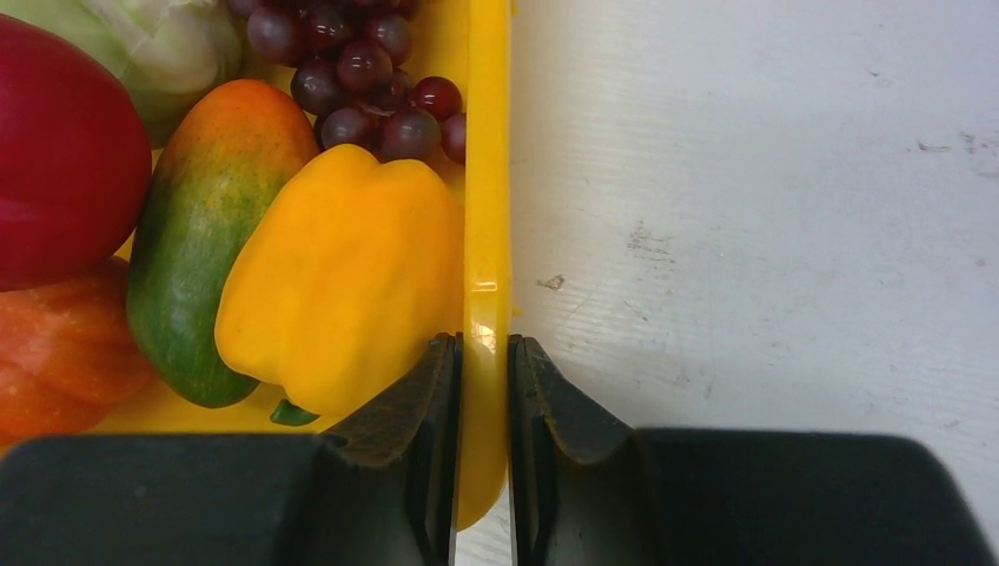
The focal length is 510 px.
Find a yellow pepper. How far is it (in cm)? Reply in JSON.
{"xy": [342, 294], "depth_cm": 14.5}
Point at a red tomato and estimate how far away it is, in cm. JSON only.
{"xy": [74, 142], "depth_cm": 14.3}
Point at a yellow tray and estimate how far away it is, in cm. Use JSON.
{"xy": [452, 34], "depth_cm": 21.7}
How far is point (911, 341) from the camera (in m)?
0.169
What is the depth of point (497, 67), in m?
0.154
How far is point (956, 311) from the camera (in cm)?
16.8
